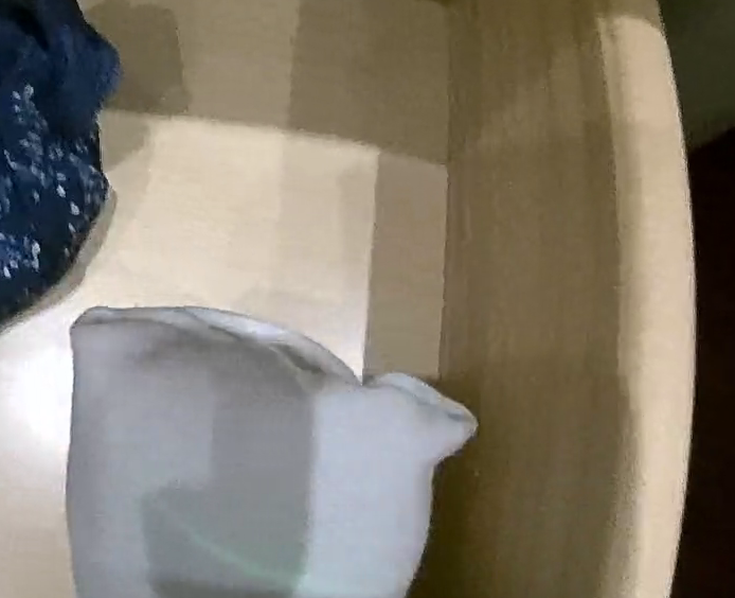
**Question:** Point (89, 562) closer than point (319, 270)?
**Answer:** Yes.

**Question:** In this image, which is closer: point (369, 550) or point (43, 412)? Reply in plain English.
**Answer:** Point (369, 550) is closer.

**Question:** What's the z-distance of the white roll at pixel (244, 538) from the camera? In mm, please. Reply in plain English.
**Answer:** Somewhere near 71 millimeters.

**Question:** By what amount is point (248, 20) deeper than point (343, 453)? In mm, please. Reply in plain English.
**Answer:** About 90 millimeters further away.

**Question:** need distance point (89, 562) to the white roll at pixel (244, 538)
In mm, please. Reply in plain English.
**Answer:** Best guess: 21 millimeters.

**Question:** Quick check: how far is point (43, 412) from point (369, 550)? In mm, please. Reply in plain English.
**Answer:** Looks like 94 millimeters.

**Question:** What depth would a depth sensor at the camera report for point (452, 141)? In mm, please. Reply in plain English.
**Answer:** I'd estimate 170 millimeters.

